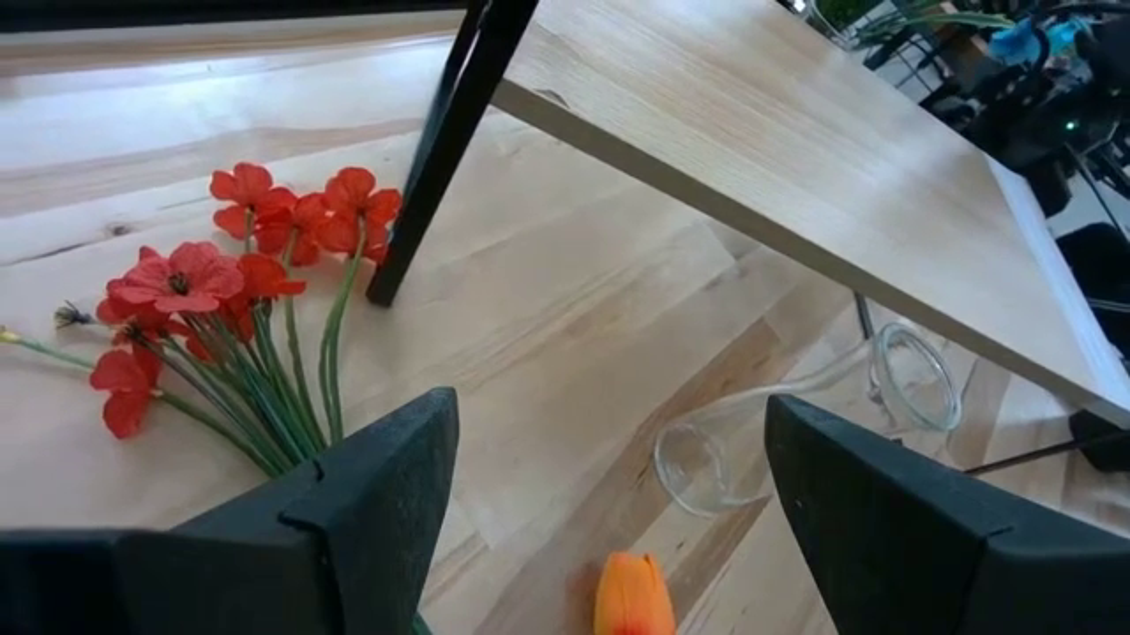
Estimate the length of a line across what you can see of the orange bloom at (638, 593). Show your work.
Actual size ≈ 3.2 cm
Opposite edges: (595, 593), (668, 593)
Size in the image = 668 - 595 = 73 px
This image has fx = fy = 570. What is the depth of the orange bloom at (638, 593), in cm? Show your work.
Depth = focal length × actual size / size in the image = 570 × 3.2 / 73 = 25.0 cm
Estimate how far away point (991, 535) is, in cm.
5.9
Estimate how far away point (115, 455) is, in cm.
21.0
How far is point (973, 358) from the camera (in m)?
0.595
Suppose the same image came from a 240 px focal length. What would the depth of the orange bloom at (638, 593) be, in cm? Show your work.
Depth = focal length × actual size / size in the image = 240 × 3.2 / 73 = 10.5 cm
